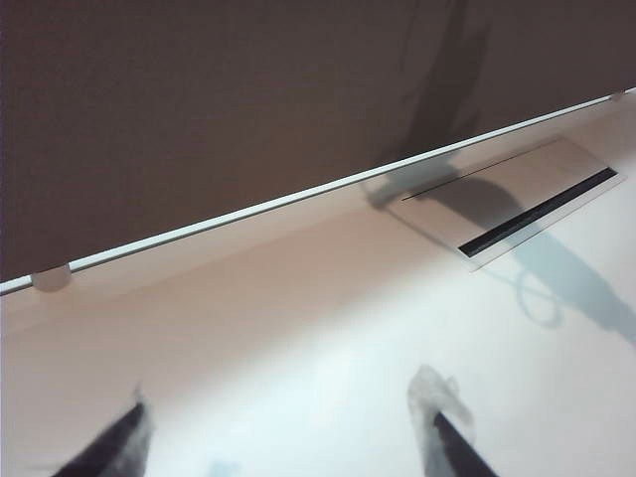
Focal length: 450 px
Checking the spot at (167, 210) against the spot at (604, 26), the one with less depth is the spot at (167, 210).
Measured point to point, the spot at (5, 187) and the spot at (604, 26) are 0.693 m apart.
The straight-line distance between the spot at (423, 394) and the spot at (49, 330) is 0.247 m.
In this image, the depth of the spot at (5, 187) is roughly 0.235 m.
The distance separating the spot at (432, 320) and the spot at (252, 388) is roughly 0.156 m.
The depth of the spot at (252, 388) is 0.287 m.
